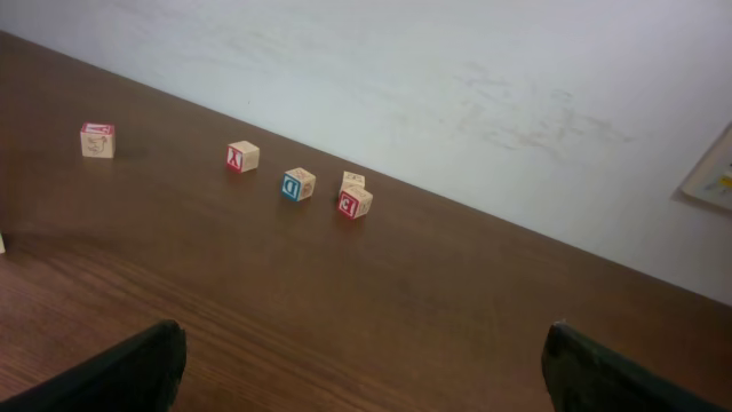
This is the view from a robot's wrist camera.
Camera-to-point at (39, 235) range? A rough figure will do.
The point at (39, 235) sits about 31 centimetres away.
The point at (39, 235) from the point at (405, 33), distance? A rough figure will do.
roughly 49 centimetres
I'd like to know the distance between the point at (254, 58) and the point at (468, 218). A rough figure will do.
Straight line: 44 centimetres.
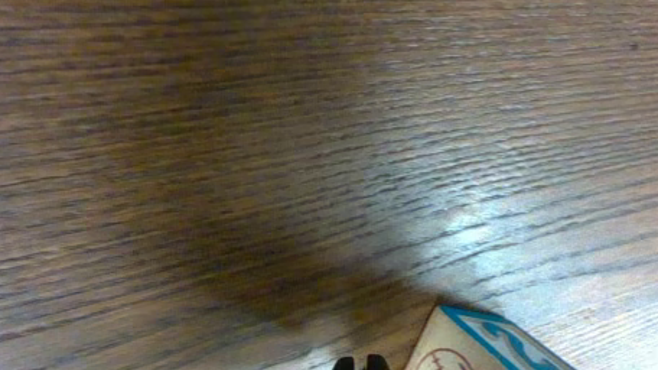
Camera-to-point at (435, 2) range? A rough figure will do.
The point at (435, 2) sits about 9 centimetres away.
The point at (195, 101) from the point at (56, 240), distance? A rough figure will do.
roughly 3 centimetres
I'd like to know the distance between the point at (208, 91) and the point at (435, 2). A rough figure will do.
Straight line: 5 centimetres.
